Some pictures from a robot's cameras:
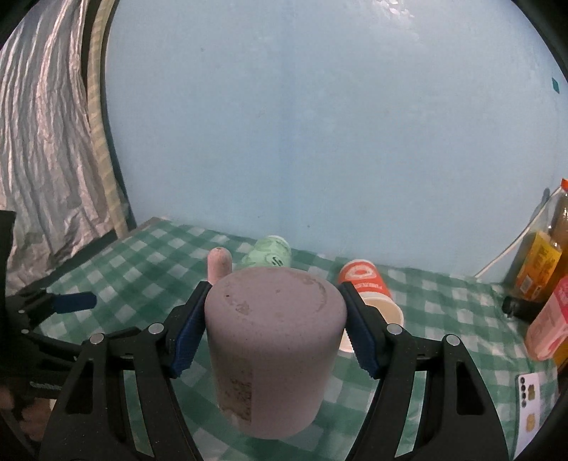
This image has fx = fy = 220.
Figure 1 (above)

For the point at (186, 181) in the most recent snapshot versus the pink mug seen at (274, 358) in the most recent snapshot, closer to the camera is the pink mug seen at (274, 358) in the most recent snapshot.
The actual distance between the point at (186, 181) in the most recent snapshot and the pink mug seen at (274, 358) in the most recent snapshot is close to 45 centimeters.
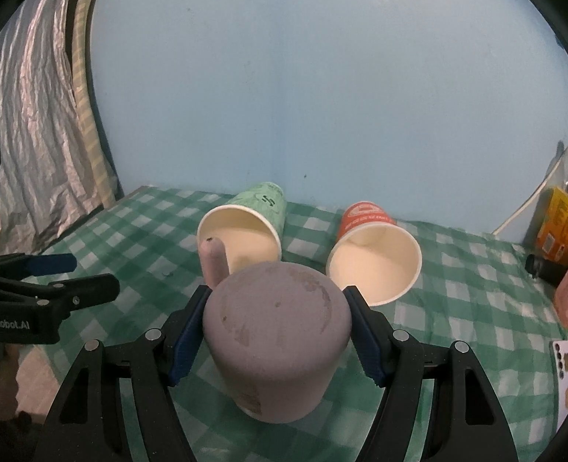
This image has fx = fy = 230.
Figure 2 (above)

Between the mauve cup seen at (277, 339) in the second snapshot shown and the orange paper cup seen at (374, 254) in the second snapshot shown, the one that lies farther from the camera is the orange paper cup.
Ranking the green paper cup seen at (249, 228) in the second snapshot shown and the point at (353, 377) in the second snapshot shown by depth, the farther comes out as the green paper cup seen at (249, 228) in the second snapshot shown.
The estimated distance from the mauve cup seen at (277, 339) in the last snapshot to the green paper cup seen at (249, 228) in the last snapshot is 19 centimeters.
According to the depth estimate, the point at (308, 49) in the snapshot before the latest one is 25 centimeters from the camera.
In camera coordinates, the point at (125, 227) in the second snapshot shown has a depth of 32 centimeters.
